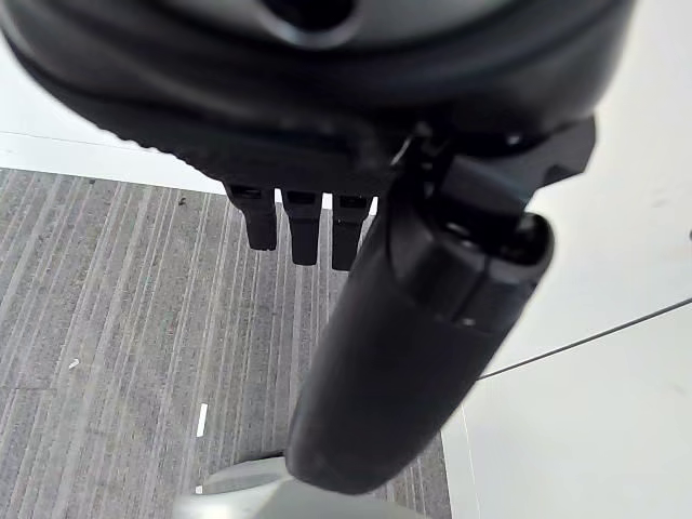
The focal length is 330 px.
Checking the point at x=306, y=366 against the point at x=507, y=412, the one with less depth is the point at x=507, y=412.
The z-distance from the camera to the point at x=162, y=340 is 59.0 centimetres.
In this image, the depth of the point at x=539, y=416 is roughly 38.6 centimetres.
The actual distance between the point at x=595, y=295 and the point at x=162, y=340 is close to 65.3 centimetres.
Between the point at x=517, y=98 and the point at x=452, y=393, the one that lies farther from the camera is the point at x=452, y=393.
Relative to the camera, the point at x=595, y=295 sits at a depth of 31.9 centimetres.
